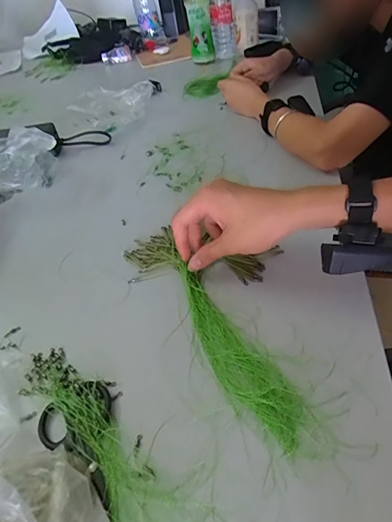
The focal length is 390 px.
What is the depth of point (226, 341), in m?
0.401
